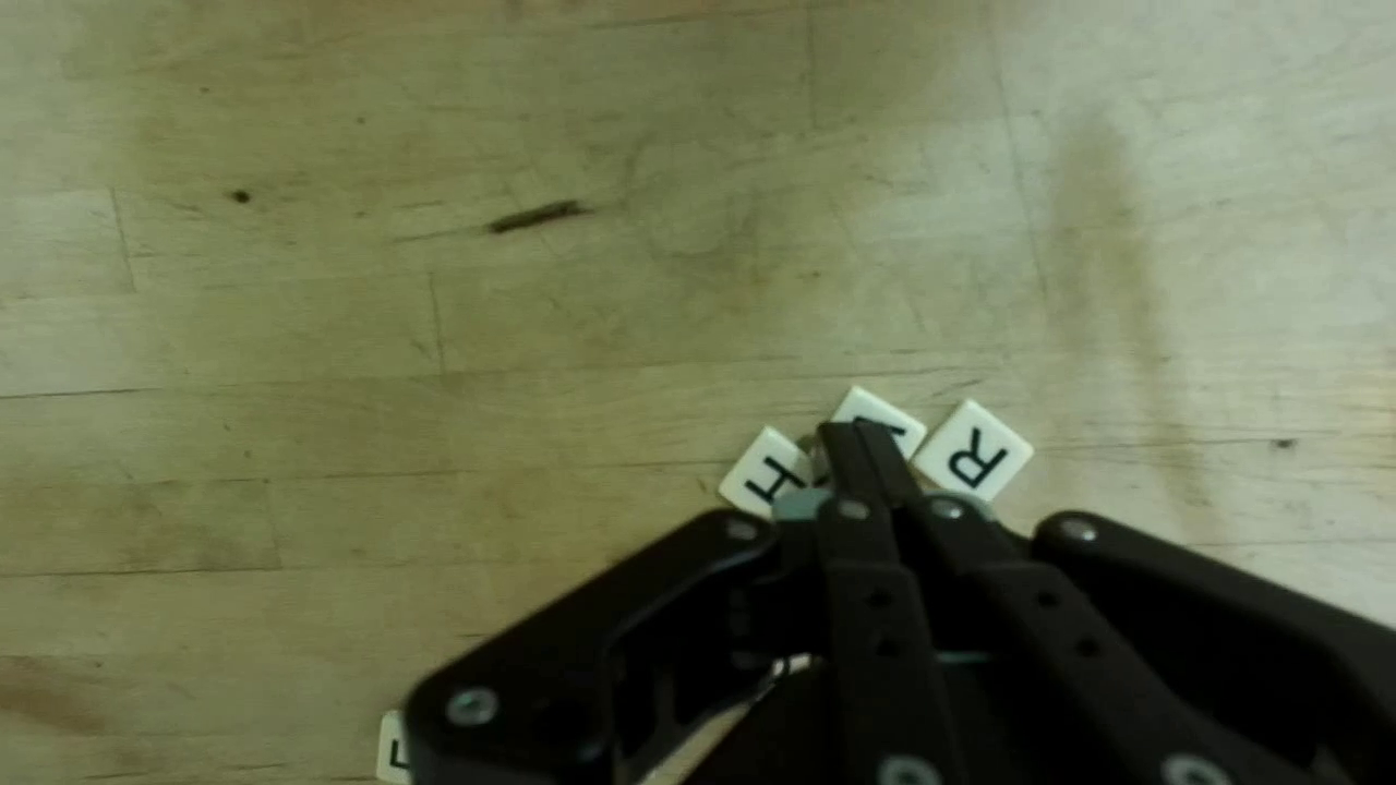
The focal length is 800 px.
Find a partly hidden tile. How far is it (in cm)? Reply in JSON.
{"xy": [865, 407], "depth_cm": 17.5}
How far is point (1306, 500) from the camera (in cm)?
17.1
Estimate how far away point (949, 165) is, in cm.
16.3
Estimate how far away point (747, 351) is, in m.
0.176
